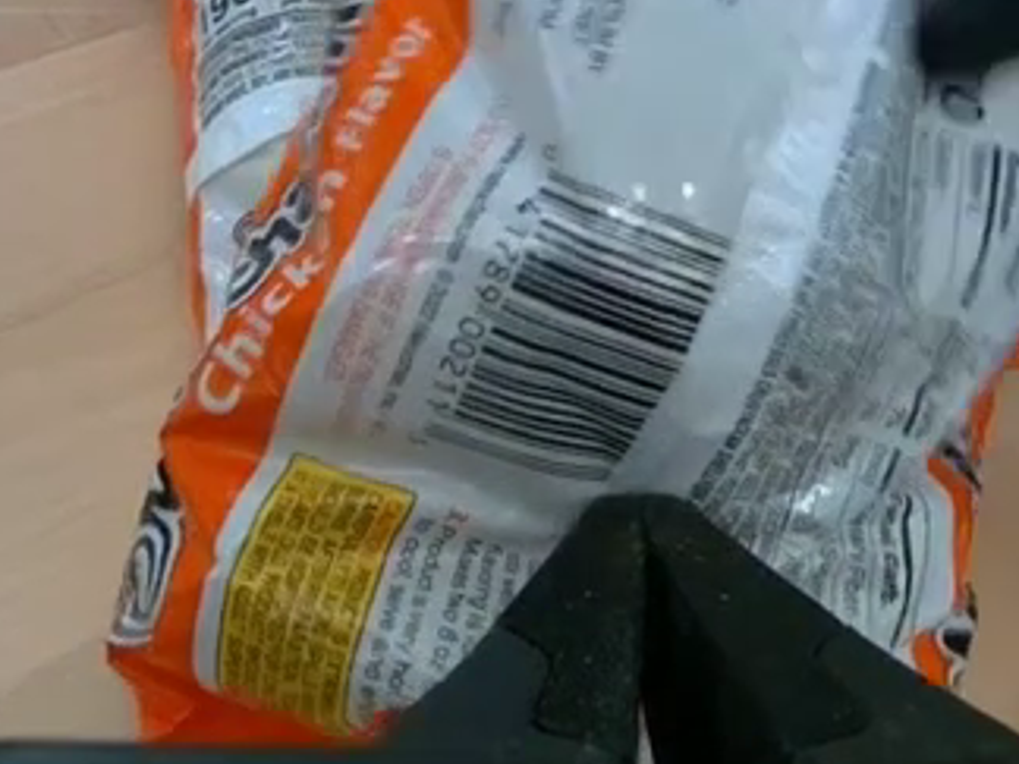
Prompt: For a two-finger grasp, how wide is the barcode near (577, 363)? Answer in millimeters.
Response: About 20 millimeters

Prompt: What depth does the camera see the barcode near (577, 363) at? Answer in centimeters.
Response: About 10.6 centimeters

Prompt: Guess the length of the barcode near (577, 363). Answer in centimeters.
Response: About 3.1 centimeters

